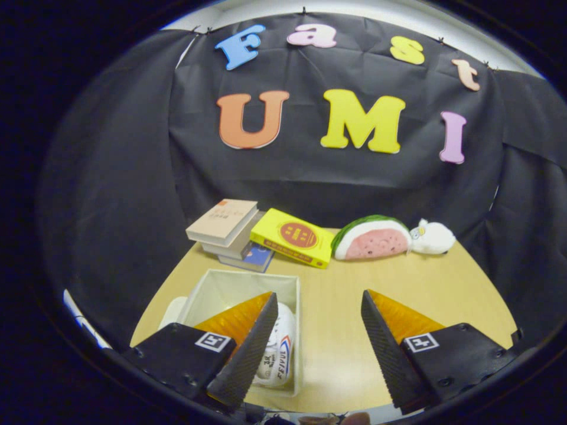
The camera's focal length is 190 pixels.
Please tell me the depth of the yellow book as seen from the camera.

60.7 cm

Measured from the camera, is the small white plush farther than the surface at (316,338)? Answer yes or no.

Yes

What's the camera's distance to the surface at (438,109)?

53.4 cm

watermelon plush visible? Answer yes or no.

Yes

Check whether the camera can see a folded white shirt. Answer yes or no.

No

